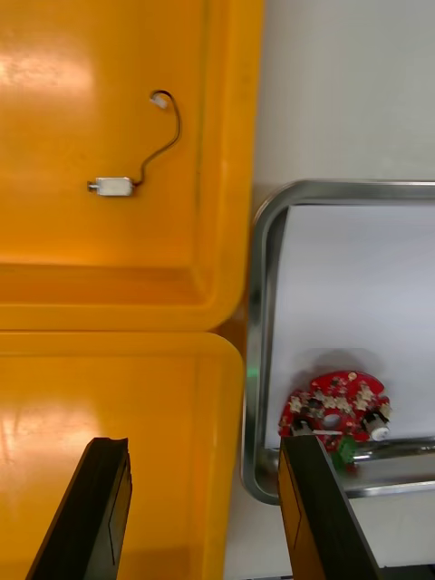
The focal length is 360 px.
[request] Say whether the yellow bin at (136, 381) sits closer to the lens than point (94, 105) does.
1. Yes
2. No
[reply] 2
